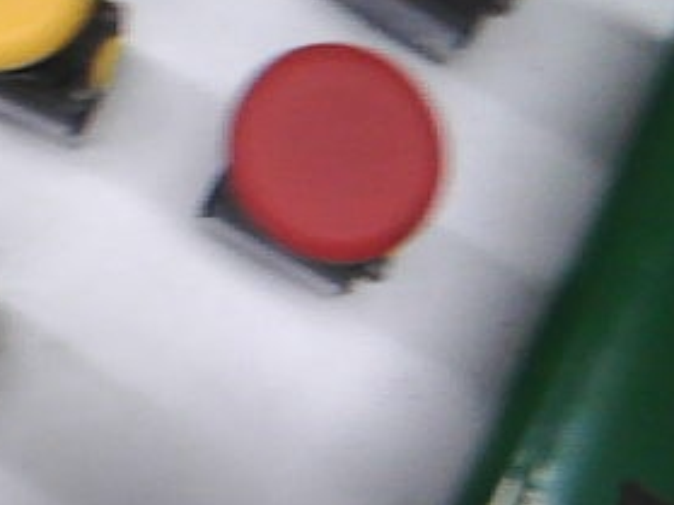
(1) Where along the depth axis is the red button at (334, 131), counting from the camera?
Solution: About 203mm
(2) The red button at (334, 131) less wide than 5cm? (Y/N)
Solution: Y
